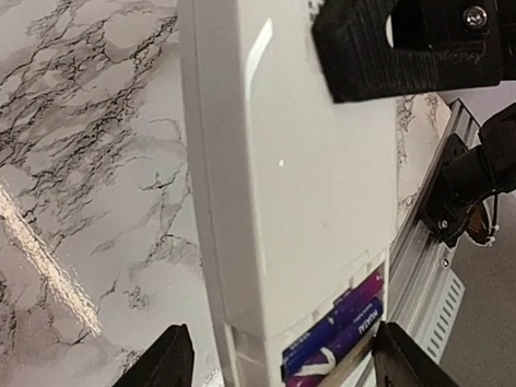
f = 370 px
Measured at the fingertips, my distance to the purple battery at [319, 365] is 0.023 meters.
